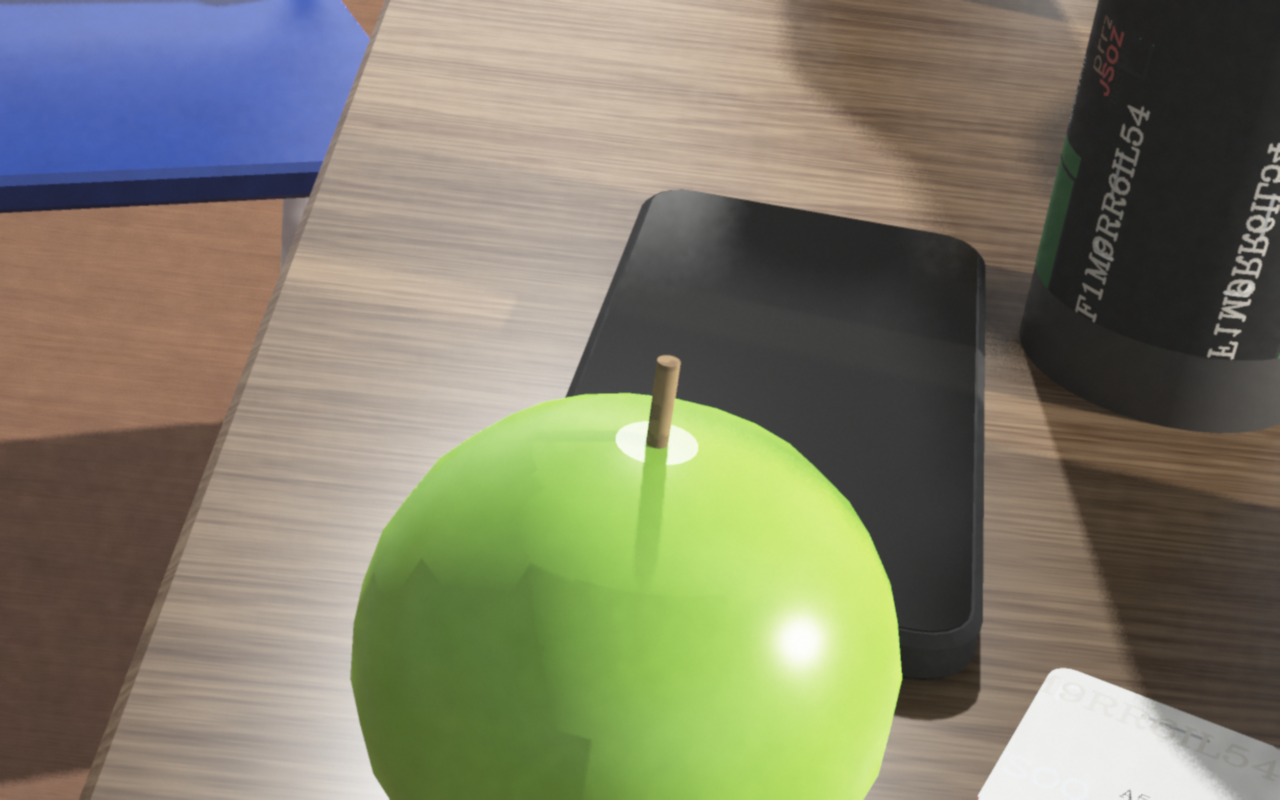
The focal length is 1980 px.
Tell me by how much the point at (88, 728) is farther from the camera than the point at (1151, 109). I need it in centimeters.
Answer:
127.8 centimeters.
Determine whether the point at (783, 239) is positioned at a distance of less than 20 centimeters from the camera. Return a boolean.
Answer:
False
Distance of the point at (631, 593) from the lens in centimeters?
Answer:
20.0 centimeters.
Distance between the point at (1022, 557) and the point at (1151, 109) please
I need it in centimeters.
Answer:
8.1 centimeters.
What distance separates the point at (1022, 557) from the camera in centimeters?
Answer:
31.2 centimeters.
Depth estimate for the point at (510, 791), please. I need it in centimeters.
Answer:
20.2 centimeters.
